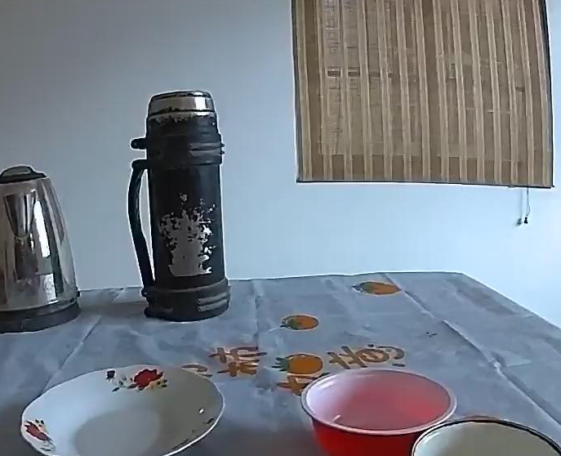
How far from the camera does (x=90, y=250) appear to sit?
6.592 feet

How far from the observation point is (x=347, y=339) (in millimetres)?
619

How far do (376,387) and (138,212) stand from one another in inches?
18.69

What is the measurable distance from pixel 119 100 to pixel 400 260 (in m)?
1.345

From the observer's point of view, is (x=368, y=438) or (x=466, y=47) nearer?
(x=368, y=438)

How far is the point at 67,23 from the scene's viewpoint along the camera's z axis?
1.886 meters

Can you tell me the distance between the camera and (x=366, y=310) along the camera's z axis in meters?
0.744

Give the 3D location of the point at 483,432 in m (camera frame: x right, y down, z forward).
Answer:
(0.145, 0.140, 0.313)

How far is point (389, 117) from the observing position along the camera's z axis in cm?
204.2

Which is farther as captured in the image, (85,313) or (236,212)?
(236,212)

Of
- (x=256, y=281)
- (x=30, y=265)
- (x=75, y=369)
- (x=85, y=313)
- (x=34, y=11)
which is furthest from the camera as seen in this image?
(x=34, y=11)

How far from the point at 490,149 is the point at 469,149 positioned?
99 mm

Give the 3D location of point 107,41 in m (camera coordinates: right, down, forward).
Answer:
(-0.707, -0.800, 1.909)

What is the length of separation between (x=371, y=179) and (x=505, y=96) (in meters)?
0.738

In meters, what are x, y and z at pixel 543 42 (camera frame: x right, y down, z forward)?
(1.205, -0.922, 2.015)

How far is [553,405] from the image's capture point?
16.41 inches

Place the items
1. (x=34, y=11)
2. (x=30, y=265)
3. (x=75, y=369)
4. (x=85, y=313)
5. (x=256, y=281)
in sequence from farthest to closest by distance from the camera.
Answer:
(x=34, y=11), (x=256, y=281), (x=85, y=313), (x=30, y=265), (x=75, y=369)

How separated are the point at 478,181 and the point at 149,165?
5.663ft

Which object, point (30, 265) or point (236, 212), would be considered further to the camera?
point (236, 212)

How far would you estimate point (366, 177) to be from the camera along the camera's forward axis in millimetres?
2066

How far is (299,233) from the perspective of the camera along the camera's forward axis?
2.053 metres

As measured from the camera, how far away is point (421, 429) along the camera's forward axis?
30.1cm

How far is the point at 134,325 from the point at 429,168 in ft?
5.428
